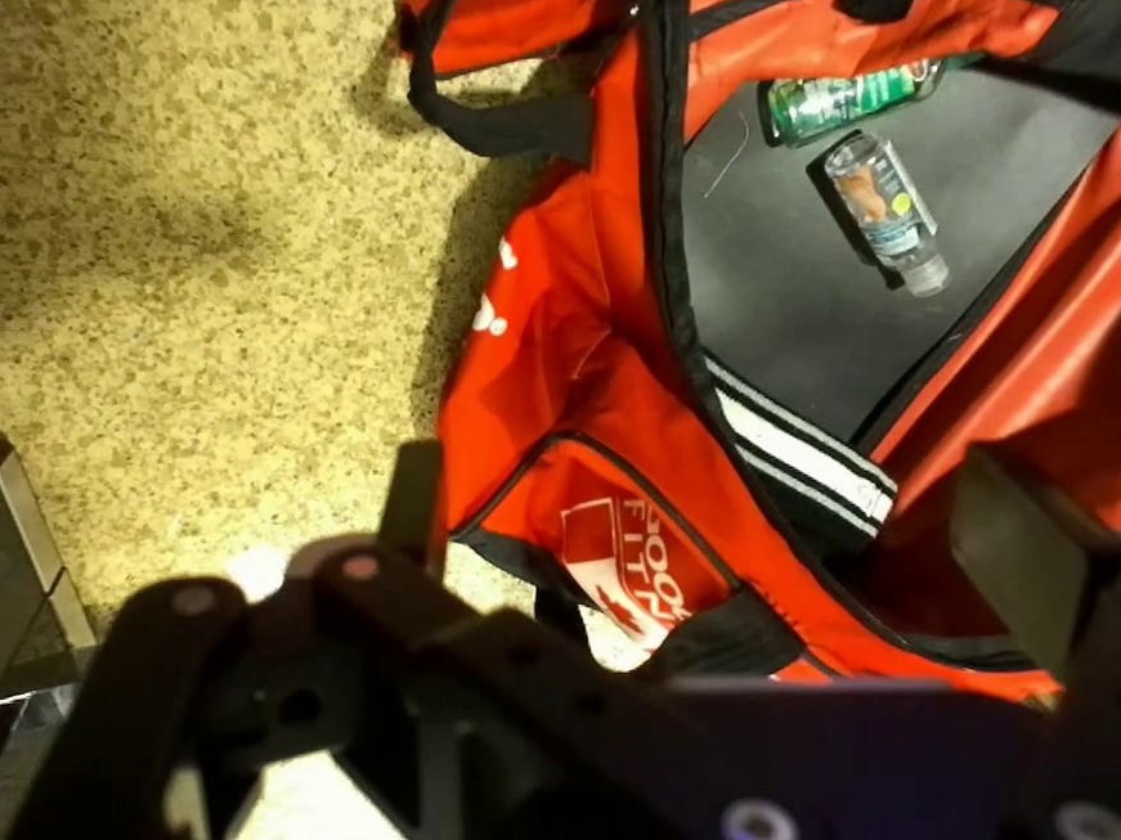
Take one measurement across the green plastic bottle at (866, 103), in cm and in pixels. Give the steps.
Physical size ≈ 8.7 cm
Opposite edges: (760, 117), (928, 95)
Size in pixels = √((928 − 760)² + (117 − 95)²) = 169 px
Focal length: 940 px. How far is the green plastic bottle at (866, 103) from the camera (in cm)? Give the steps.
Depth = focal length × physical size / size in pixels = 940 × 8.7 / 169 = 48.4 cm
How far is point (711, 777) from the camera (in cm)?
7.3
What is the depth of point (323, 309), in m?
0.512
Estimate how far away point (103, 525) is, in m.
0.534
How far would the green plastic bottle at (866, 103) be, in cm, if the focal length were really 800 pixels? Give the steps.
Depth = focal length × physical size / size in pixels = 800 × 8.7 / 169 = 41.2 cm
